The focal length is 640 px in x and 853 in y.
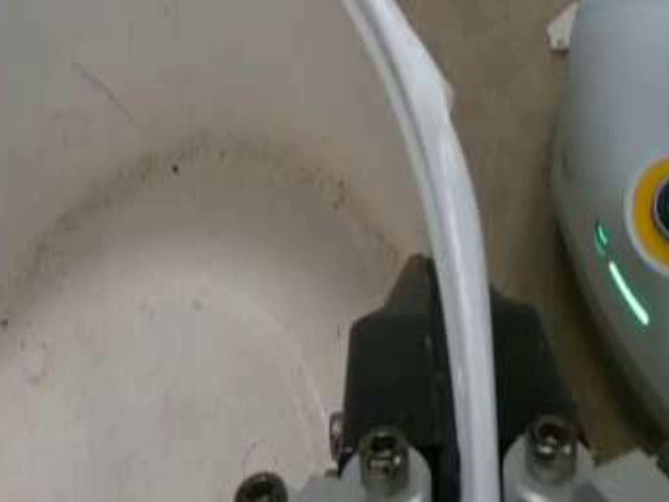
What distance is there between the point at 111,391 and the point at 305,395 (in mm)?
71

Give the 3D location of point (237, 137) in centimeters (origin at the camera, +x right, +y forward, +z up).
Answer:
(-3.2, 21.6, 2.8)

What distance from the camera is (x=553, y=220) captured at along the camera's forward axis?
844 mm

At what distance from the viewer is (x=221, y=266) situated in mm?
225

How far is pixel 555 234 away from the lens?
837mm

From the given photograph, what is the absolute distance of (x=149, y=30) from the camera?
208 millimetres

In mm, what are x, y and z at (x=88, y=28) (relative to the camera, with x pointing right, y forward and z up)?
(-79, 211, 54)

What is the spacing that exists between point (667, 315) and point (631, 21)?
225 mm

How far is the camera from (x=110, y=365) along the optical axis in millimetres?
232

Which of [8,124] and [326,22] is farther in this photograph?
[8,124]

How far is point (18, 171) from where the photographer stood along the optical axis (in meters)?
0.233

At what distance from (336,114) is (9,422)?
0.148 metres

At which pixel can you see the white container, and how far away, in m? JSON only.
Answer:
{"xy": [17, 201], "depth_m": 0.237}

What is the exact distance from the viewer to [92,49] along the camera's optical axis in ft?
0.704

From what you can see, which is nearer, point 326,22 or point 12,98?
point 326,22

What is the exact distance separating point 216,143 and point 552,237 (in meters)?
0.701

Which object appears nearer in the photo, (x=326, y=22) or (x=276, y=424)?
(x=326, y=22)

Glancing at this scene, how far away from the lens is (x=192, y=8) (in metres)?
0.198
